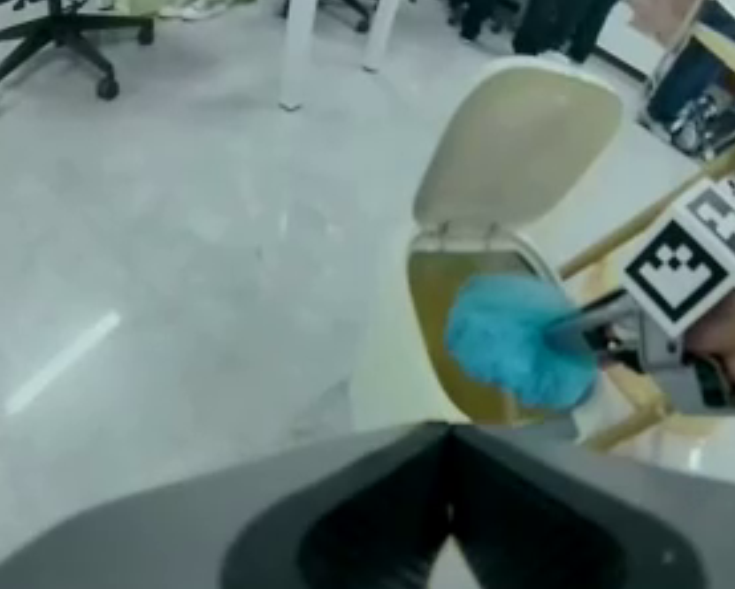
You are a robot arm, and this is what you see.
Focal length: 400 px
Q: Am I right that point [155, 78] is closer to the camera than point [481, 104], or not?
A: no
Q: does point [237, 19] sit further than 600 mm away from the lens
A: yes
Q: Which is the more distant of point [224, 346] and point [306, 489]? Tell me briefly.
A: Point [224, 346] is further away.
